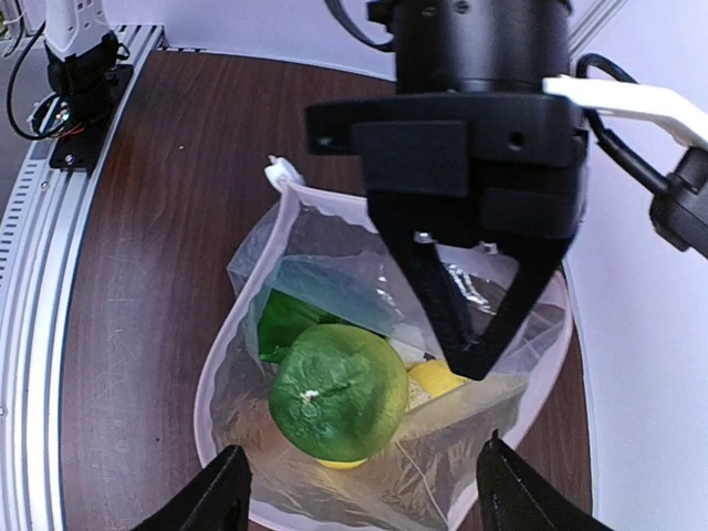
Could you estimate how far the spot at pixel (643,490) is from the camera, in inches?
14.7 in
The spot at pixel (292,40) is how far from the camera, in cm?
54.9 cm
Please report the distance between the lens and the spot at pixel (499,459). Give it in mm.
79 mm
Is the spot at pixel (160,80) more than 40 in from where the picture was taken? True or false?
false
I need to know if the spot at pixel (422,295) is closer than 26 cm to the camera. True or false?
true
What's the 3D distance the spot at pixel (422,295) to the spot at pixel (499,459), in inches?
2.5 in
